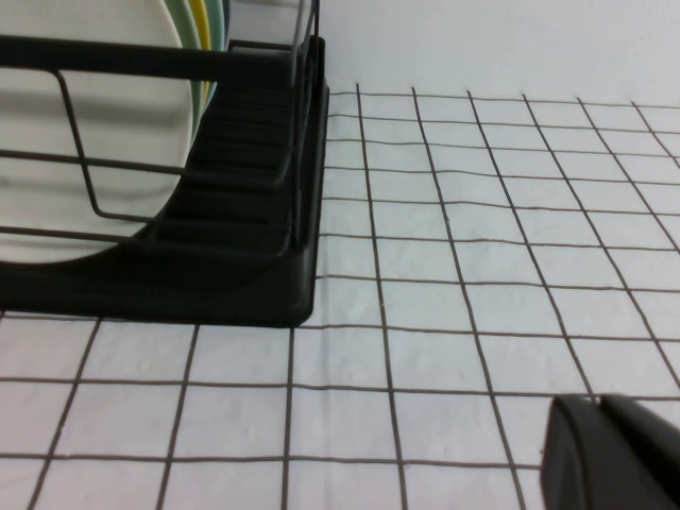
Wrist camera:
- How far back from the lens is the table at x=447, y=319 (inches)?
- It's 14.7 inches away.
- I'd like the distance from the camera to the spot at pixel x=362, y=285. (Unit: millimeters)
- Its depth is about 388 millimeters.
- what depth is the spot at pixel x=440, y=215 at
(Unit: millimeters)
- Looks like 452 millimeters.
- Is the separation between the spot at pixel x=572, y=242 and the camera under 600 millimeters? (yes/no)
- Yes
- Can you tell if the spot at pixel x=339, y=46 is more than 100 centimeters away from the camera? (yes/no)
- No
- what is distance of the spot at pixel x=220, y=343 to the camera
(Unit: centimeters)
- Estimated at 34.5 centimeters.
